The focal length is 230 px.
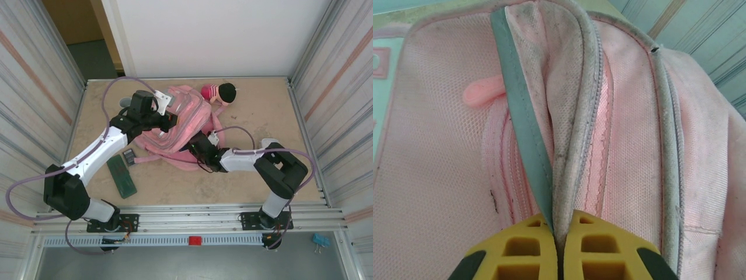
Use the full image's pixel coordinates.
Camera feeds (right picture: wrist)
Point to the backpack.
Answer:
(442, 116)

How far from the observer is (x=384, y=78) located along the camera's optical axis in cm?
33.5

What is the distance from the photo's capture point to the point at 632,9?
2.143ft

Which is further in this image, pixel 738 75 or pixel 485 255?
pixel 738 75

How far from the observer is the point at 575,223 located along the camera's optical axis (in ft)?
0.26

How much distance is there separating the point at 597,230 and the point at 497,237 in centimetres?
3.2

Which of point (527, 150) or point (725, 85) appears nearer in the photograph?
point (527, 150)

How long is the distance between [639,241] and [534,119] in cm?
5.7

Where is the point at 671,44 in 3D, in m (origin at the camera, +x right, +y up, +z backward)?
(0.316, 0.265, -0.627)

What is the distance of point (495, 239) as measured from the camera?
70mm

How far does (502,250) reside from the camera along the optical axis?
6.3cm

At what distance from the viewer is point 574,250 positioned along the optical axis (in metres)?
0.06

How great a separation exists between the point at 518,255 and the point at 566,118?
0.162ft

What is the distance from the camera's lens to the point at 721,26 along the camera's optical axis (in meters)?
0.53

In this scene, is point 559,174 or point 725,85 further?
point 725,85

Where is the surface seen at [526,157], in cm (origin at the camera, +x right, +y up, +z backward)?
(-1.2, -0.6, -8.6)

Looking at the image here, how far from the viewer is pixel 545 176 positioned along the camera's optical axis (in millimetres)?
84

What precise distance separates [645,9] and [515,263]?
0.74 metres
